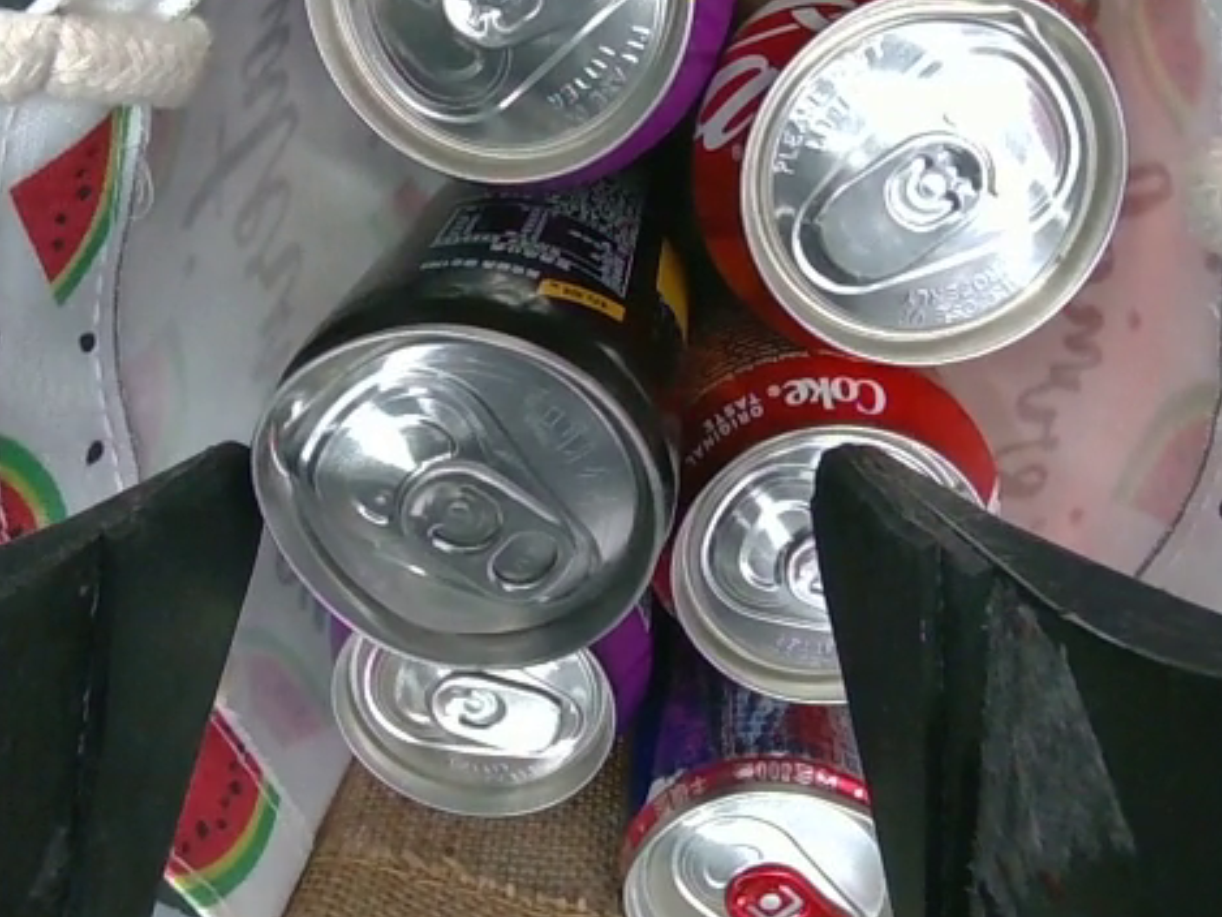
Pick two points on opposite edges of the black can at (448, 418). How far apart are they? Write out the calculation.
Actual span ≈ 5.3 cm
Opposite edges: (267, 418), (673, 418)
Apparent span = 673 - 267 = 406 px
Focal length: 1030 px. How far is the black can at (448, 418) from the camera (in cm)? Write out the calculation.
Depth = focal length × actual span / apparent span = 1030 × 5.3 / 406 = 13.4 cm
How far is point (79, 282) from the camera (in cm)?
14.8
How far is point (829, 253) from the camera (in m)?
0.147
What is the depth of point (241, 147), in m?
0.183
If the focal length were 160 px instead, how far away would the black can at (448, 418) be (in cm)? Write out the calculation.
Depth = focal length × actual span / apparent span = 160 × 5.3 / 406 = 2.1 cm
